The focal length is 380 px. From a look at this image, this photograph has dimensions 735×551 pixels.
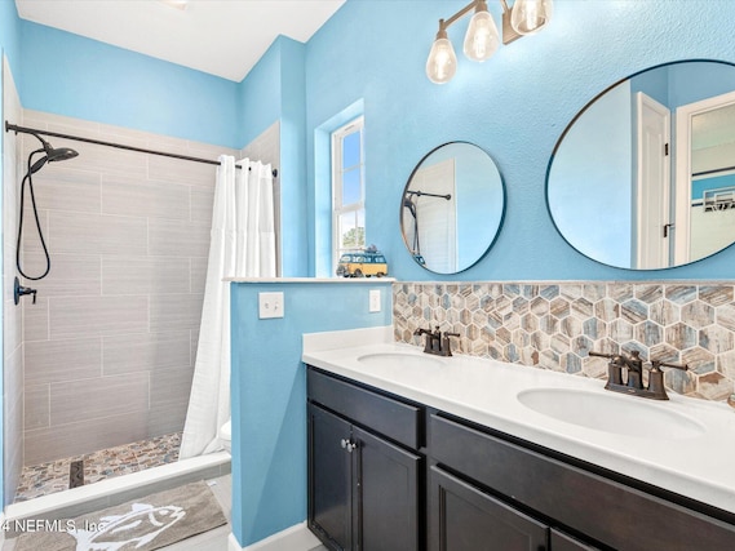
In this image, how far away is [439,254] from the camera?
1.78 m

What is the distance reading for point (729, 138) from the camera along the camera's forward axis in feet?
3.20

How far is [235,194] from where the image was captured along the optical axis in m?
2.78

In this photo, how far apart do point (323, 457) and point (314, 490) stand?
0.20 metres

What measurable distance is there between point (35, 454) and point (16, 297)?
1.11m

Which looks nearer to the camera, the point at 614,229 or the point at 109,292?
the point at 614,229

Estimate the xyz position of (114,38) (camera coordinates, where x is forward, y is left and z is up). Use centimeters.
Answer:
(276, 181, 170)

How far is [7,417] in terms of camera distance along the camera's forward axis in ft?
6.43

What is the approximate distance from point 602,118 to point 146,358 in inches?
126

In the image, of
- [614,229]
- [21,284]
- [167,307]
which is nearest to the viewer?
[614,229]

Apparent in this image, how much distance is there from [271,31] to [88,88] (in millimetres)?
1388

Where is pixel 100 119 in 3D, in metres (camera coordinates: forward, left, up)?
(2.81, 1.95, 1.14)

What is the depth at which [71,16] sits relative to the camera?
8.32ft

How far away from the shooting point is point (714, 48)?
99cm

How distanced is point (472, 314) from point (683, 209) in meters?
0.80

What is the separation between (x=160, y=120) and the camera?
3034 mm

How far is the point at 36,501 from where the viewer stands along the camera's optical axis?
194 centimetres

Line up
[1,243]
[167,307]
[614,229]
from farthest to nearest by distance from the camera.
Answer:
[167,307] > [1,243] > [614,229]

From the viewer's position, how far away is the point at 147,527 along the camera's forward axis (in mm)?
1856

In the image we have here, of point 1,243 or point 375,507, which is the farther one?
point 1,243

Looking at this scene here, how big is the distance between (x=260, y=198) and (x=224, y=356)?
3.80 ft

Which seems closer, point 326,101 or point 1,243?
point 1,243

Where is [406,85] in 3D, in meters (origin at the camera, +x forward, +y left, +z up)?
(1.97, -0.20, 0.99)
